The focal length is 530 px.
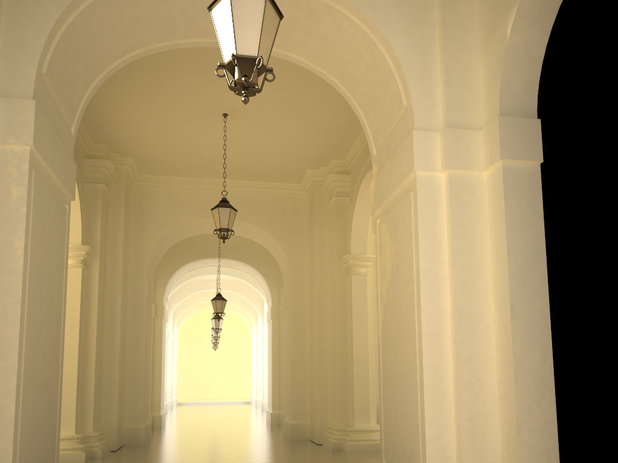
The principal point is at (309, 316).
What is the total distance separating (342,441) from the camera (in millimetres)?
11484

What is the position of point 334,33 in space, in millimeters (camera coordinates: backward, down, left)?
(-5940, -3176, -282)

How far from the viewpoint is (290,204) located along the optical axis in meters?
13.9

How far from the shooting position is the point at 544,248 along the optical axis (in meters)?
5.02

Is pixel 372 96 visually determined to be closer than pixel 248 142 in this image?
Yes

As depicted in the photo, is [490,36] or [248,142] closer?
[490,36]

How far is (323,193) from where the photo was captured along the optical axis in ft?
42.8

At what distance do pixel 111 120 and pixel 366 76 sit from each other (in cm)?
631

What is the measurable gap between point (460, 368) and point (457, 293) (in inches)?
28.2

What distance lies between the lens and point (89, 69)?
582 cm

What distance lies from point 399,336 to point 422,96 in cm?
251

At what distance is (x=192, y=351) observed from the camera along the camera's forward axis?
39.0 meters

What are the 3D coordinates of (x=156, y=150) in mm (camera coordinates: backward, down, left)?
(-11724, -3671, 3380)

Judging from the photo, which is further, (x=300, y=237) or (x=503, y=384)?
(x=300, y=237)

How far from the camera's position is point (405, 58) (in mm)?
5443

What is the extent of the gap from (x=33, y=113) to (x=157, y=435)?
11.4m

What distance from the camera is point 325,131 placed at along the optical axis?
10.9m

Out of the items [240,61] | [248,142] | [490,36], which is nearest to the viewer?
[240,61]

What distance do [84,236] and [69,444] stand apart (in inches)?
166

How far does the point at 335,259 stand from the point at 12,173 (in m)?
8.23

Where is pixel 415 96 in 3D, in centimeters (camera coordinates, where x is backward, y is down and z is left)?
(-541, -225, -109)

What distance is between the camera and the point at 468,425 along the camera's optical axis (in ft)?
16.3

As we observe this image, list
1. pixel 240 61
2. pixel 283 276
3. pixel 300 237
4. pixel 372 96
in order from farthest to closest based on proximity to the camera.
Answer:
pixel 283 276, pixel 300 237, pixel 372 96, pixel 240 61
